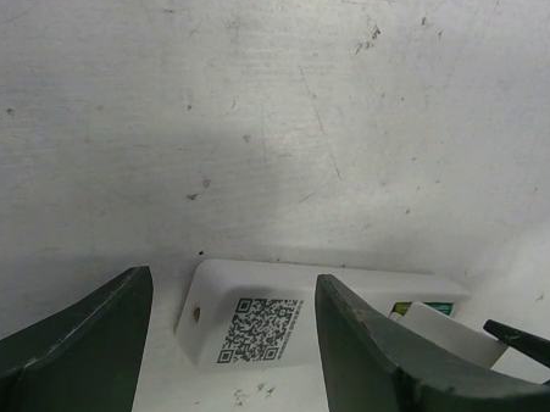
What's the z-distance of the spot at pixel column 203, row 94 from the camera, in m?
About 0.142 m.
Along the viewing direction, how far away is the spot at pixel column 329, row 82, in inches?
About 6.6 in.
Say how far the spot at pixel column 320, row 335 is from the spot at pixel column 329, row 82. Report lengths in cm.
About 8.5 cm.
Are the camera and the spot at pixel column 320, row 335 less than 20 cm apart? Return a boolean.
True
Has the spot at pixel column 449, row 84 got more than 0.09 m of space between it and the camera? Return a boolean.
True
